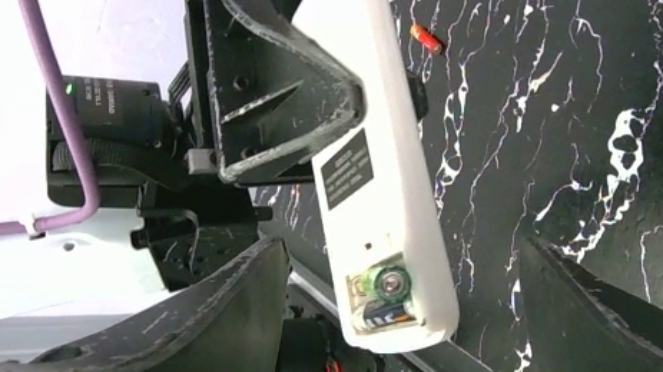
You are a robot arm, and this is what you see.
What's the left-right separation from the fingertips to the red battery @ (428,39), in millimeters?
right 18 mm
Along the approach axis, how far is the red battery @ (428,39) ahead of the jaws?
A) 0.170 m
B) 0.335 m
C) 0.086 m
B) 0.335 m
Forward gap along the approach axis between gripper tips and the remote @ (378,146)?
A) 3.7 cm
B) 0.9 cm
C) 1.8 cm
A) 3.7 cm
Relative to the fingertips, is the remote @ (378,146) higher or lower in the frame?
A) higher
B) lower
A) higher
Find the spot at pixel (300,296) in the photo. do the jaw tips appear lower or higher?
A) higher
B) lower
A) higher
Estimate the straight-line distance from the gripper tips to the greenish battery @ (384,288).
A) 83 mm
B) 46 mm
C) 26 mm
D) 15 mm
C) 26 mm
